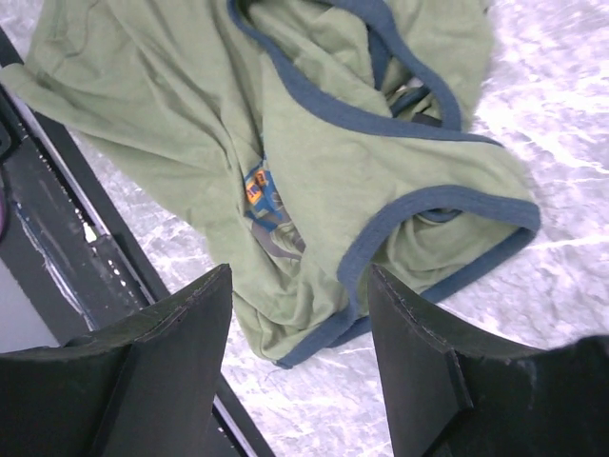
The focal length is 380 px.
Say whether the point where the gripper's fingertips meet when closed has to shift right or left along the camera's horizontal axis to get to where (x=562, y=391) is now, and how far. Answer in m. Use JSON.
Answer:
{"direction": "right", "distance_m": 0.031}

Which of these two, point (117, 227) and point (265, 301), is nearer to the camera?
point (265, 301)

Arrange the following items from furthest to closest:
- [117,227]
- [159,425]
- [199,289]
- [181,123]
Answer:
[117,227] > [181,123] > [199,289] > [159,425]

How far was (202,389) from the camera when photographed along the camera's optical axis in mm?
108

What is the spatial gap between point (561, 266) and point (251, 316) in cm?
25.2

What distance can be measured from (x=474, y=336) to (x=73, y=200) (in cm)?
40.8

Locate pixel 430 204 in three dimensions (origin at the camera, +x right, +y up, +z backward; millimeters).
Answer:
(84, 16, -266)

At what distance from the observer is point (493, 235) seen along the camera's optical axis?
0.282 m

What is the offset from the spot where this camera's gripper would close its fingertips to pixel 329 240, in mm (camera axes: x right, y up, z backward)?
(18, 9, -115)

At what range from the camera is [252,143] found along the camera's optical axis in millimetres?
299

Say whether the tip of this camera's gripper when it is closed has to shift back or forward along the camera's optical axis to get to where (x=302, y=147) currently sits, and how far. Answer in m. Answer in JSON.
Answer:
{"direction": "forward", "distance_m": 0.105}

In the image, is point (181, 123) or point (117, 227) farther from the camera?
point (117, 227)

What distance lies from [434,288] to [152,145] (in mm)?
264

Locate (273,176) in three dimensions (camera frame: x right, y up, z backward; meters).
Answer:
(-0.028, 0.036, -0.271)

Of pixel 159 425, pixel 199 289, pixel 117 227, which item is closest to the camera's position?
pixel 159 425

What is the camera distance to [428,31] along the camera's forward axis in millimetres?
252

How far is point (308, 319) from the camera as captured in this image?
1.034ft

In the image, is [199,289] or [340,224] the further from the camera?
[340,224]

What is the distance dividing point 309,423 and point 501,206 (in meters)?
0.268

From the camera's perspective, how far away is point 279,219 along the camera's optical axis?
311 mm

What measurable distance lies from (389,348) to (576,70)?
0.877 feet

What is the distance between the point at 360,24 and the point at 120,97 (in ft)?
0.722

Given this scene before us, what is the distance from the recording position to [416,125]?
0.243 m

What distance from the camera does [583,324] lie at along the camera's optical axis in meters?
0.289

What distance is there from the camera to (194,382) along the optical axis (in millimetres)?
101

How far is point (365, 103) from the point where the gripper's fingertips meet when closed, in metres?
0.142

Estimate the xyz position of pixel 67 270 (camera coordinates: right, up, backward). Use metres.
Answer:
(-0.257, -0.047, -0.389)
